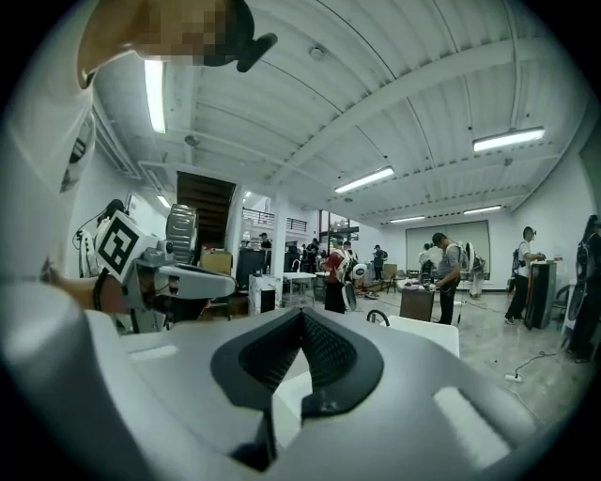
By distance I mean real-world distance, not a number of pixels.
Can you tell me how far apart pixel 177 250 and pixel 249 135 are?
7.317 ft

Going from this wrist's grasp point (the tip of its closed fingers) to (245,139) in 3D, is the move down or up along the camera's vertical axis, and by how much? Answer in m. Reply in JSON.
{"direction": "up", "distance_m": 1.532}

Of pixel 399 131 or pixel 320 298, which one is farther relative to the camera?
pixel 320 298

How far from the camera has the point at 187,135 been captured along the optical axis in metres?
1.201

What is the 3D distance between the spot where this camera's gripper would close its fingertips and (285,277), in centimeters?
297.1

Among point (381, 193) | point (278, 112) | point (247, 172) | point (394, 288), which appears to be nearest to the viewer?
point (278, 112)

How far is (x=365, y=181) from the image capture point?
2.248 m

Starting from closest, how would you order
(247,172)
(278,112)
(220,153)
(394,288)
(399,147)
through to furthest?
(278,112) → (399,147) → (220,153) → (247,172) → (394,288)

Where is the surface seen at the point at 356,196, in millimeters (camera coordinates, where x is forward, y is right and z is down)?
(3581, 1414, -1122)

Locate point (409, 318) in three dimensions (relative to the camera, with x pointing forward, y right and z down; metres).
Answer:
(1.694, 1.627, 1.218)

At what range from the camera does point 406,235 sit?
16.279ft

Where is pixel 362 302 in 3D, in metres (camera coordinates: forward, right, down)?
(3.478, 1.577, 1.718)

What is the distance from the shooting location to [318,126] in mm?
1558

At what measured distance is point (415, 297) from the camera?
1.677m

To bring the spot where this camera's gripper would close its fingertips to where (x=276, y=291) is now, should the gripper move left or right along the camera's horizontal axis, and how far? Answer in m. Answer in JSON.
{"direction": "left", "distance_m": 0.478}

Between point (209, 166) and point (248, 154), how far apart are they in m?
0.939

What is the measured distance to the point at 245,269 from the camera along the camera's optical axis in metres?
2.801

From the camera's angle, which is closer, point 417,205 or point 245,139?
point 245,139

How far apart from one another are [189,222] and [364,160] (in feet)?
10.825

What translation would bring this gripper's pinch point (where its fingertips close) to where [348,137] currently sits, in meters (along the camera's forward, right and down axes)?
(1.579, 0.640, -1.470)

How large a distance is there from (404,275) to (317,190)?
4.677 meters

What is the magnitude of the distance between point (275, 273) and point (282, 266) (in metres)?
0.217

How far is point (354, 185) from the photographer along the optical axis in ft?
7.944

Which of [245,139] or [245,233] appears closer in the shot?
[245,139]

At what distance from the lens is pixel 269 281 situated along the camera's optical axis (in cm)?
236.2

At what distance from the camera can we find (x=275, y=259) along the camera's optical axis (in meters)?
2.923

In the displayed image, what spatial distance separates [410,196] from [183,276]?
174.34 inches
